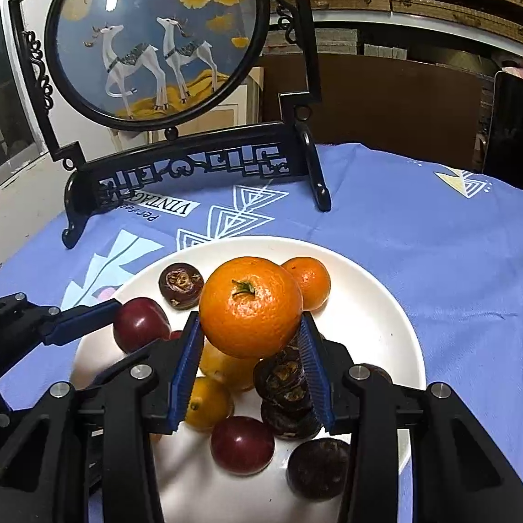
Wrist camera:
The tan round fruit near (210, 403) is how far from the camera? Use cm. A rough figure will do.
15

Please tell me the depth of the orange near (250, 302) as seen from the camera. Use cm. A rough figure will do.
10

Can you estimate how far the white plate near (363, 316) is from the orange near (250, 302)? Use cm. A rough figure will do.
14

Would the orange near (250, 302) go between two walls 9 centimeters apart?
yes

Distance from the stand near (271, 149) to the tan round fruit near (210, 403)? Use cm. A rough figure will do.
32

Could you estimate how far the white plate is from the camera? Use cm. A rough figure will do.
20

